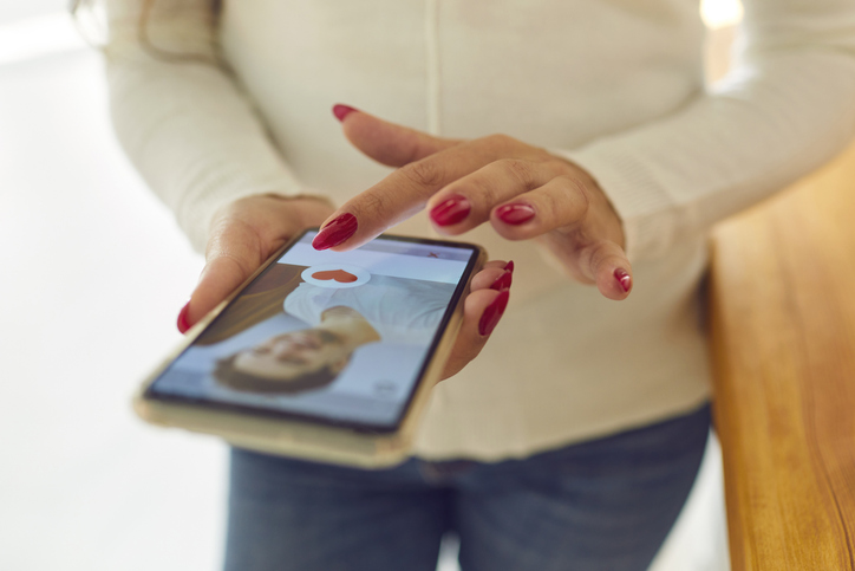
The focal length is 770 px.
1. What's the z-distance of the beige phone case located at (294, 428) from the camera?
21.3 cm
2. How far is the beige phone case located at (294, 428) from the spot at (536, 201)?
11.5 cm
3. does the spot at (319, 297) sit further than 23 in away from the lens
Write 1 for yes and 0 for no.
0
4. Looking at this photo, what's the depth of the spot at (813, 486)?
31.0 cm
